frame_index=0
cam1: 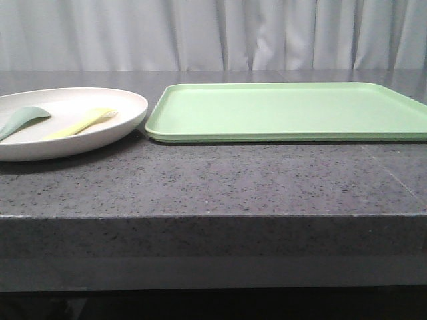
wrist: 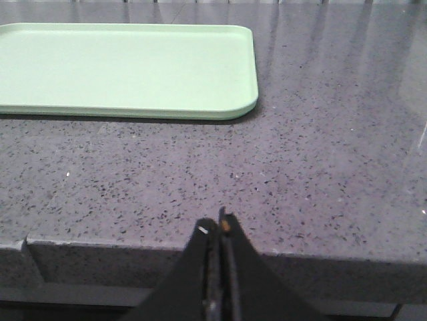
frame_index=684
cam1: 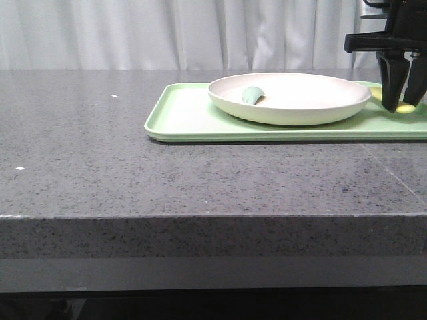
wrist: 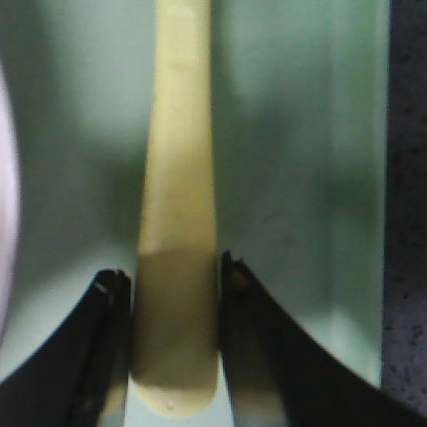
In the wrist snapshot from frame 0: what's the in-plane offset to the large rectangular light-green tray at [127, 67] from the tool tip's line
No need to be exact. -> Go 0.10 m to the left and 0.03 m up.
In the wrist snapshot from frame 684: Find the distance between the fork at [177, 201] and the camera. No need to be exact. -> Roughly 0.11 m from the viewpoint.
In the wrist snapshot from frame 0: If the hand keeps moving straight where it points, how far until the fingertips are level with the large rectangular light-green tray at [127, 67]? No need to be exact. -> Estimated 0.29 m.
